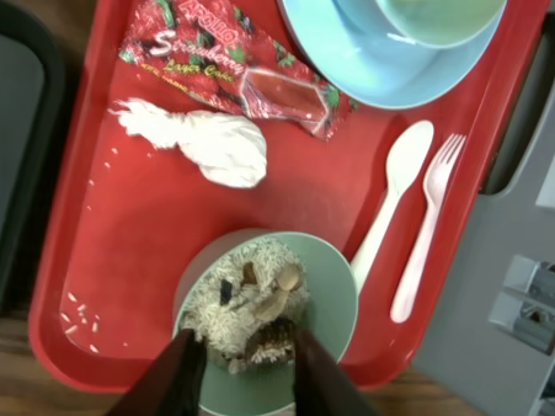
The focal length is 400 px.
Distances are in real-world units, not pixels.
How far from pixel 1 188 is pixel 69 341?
9.5 cm

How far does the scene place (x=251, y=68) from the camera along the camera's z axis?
0.754 ft

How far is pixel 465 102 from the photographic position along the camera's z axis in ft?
1.051

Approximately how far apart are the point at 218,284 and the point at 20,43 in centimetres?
16.6

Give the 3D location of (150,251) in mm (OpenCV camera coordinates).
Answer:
(-76, 26, 233)

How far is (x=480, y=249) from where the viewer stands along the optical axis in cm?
33.8

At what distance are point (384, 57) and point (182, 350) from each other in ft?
0.815

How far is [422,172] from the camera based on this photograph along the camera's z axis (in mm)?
315

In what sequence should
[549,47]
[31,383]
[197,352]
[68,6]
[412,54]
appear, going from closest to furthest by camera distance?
[197,352] → [68,6] → [31,383] → [412,54] → [549,47]

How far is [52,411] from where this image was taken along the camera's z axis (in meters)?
0.235

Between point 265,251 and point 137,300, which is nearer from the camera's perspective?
point 137,300

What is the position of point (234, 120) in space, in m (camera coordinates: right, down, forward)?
(-0.023, -0.047, 0.212)

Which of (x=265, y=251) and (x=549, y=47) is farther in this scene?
(x=549, y=47)

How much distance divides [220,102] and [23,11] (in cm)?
10.4

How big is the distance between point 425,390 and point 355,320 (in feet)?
0.660

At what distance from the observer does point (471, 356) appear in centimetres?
32.8

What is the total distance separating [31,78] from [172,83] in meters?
0.069

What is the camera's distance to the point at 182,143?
210mm

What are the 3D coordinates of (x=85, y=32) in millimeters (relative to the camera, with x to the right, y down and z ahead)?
(-96, -88, 193)

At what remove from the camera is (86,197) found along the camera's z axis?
210 mm

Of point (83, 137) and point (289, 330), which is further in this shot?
point (289, 330)

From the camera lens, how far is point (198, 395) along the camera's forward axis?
0.305 feet

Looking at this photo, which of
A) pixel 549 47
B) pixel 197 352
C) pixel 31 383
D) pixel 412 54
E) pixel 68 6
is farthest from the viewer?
pixel 549 47
